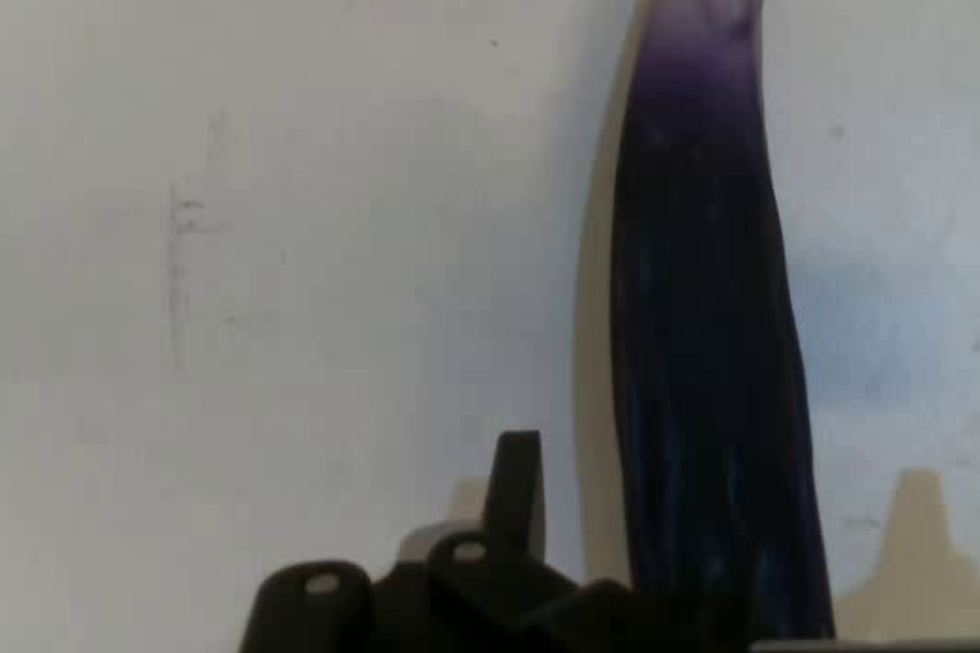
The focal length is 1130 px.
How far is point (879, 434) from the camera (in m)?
0.245
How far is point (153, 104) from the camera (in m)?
0.271
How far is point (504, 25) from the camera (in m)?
0.268
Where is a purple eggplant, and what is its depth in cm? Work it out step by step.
Pixel: (723, 531)
Edges: (612, 262), (782, 244)
Apparent span = √((782 - 612)² + (262 - 244)²) = 171 px
Physical span ≈ 3.5 cm
Depth = focal length · physical span / apparent span = 1130 · 3.5 / 171 = 23.1 cm
